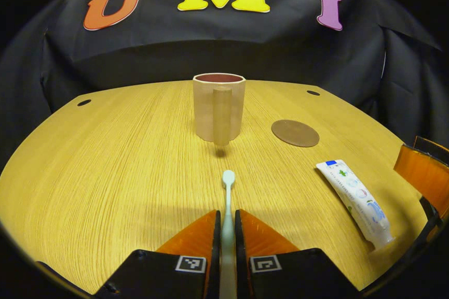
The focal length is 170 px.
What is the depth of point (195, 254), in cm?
7.8
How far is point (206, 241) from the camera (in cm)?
9.4
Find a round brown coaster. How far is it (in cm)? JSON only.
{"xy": [294, 131], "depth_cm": 29.3}
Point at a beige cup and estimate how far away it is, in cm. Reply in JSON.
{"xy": [217, 86], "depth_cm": 19.3}
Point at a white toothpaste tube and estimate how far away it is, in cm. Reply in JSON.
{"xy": [344, 186], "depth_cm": 16.5}
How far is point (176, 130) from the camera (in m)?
0.283
